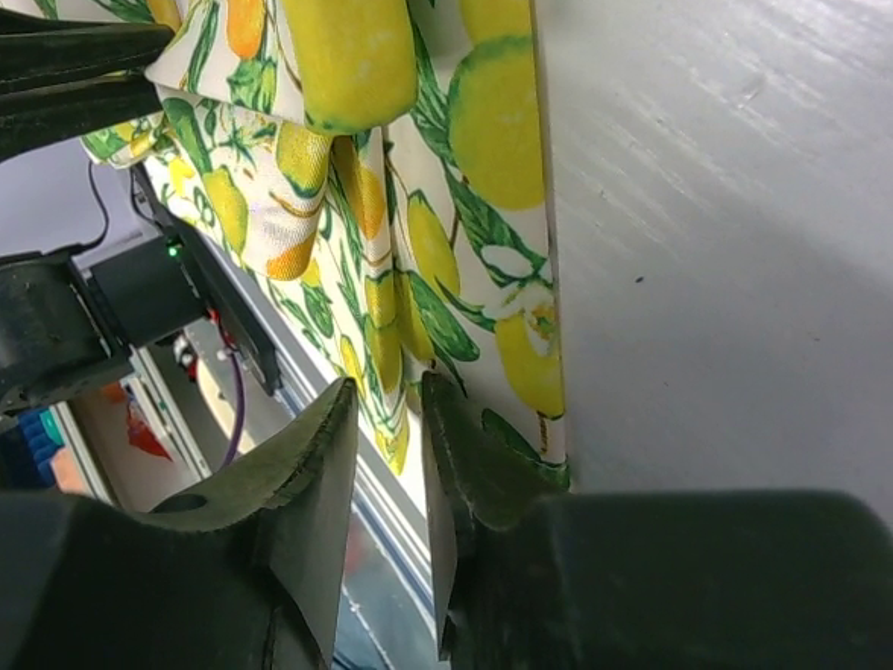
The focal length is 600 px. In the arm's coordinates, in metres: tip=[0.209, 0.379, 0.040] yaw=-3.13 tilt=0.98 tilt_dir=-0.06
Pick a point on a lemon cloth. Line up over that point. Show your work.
Lemon cloth: at (357, 240)
Going straight down, the gripper lands at: (402, 380)
Offset right in the picture ≈ -0.015 m
Offset up in the picture ≈ 0.036 m
Picture right, in the arm's axes = (cos(yaw), sin(yaw)) = (cos(-3.13), sin(-3.13)) = (-1.000, -0.012)
Picture up, in the arm's axes = (-sin(yaw), cos(yaw)) = (0.012, -1.000)
Move = offset right × picture right + offset up × picture up = -0.015 × (-1.000, -0.012) + 0.036 × (0.012, -1.000) = (0.015, -0.036) m
Goal = tip + move = (0.209, 0.379) + (0.015, -0.036) = (0.224, 0.343) m
Length of the move = √(0.015² + (-0.036)²) = 0.039 m
Already lined up (within 0.02 m)? 0.039 ≥ 0.02, so no
